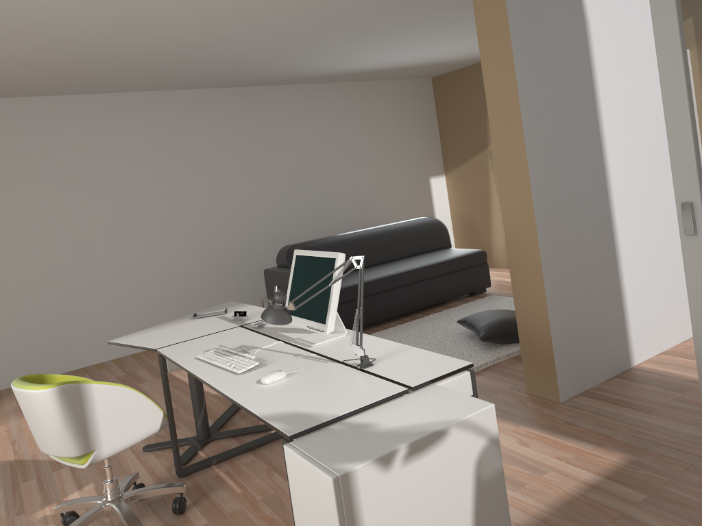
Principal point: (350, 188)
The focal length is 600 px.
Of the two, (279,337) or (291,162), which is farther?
(291,162)

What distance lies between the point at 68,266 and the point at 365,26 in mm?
3614

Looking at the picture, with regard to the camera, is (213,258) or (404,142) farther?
(404,142)

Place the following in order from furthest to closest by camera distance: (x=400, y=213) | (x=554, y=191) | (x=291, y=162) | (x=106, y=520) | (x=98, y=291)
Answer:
(x=400, y=213) → (x=291, y=162) → (x=98, y=291) → (x=554, y=191) → (x=106, y=520)

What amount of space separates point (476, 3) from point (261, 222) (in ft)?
13.1

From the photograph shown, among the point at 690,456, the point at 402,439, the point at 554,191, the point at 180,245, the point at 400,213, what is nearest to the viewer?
the point at 402,439

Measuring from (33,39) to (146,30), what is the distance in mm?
693

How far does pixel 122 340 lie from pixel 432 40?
12.5 ft

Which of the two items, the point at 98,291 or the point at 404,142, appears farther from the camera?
the point at 404,142

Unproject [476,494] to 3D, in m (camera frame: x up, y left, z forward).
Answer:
(-0.97, -0.40, 1.90)

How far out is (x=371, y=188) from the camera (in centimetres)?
770

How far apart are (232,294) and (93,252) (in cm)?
151

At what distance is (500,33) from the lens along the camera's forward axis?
3484 millimetres

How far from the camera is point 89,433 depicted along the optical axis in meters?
2.54

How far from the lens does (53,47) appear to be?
4129mm

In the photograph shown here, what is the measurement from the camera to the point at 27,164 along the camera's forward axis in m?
5.64

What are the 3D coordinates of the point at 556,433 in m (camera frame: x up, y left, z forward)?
(-1.27, -1.06, 3.12)

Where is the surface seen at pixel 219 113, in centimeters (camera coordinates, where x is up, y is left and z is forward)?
(83, 146, 667)

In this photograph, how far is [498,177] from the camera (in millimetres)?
3646

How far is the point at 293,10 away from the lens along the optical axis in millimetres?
4067

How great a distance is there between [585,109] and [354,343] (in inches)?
87.5

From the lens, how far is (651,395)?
3408 millimetres

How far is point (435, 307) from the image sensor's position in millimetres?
6153
